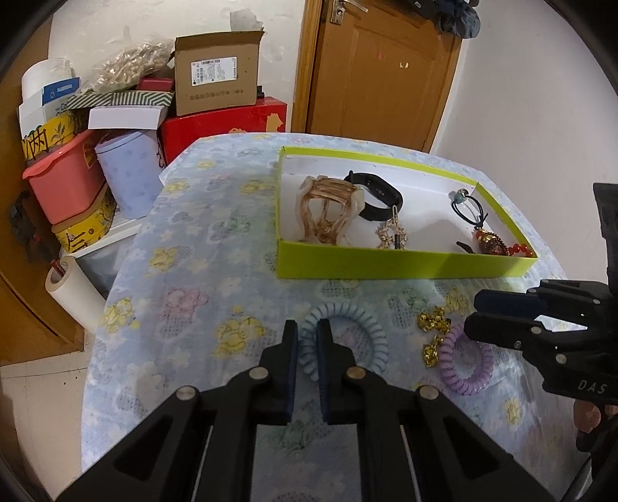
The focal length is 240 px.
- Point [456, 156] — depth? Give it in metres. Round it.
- 1.12 metres
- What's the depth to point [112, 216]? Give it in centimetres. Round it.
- 55 centimetres
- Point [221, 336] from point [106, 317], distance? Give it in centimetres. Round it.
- 9 centimetres
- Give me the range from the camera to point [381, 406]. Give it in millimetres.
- 61 millimetres
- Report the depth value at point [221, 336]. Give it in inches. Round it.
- 5 inches
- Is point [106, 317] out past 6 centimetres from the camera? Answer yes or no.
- Yes
